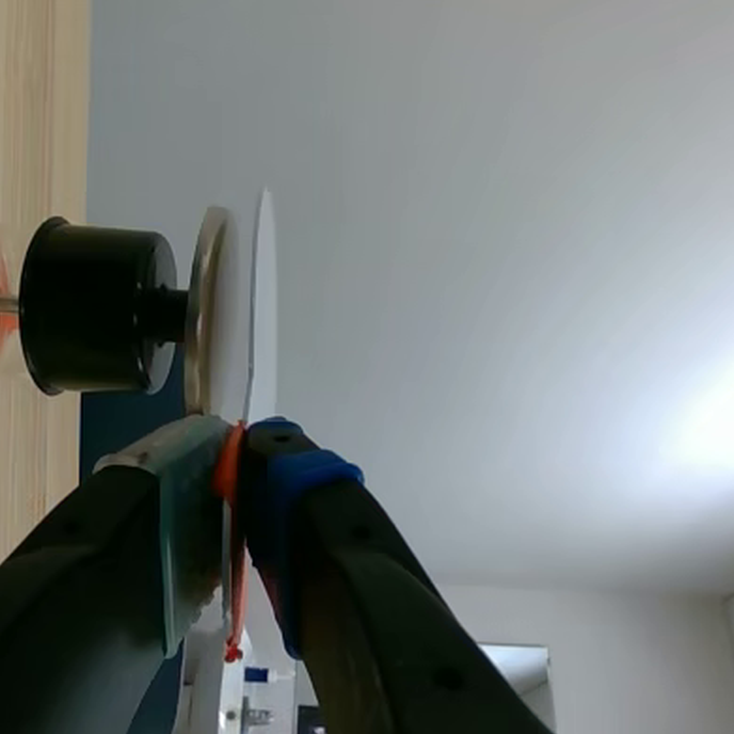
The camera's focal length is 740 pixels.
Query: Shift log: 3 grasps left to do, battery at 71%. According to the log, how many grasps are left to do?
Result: 3 grasps
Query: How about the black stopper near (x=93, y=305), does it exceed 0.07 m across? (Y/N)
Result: N
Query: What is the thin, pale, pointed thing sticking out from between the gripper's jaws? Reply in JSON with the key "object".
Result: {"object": "knife-like blade"}
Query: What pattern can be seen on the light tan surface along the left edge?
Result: It has fine wood-grain lines running along it.
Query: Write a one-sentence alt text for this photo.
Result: A robot gripper holds a thin pointed blade beside a glossy black cylinder and a round disc, with a pale wall or ceiling behind.
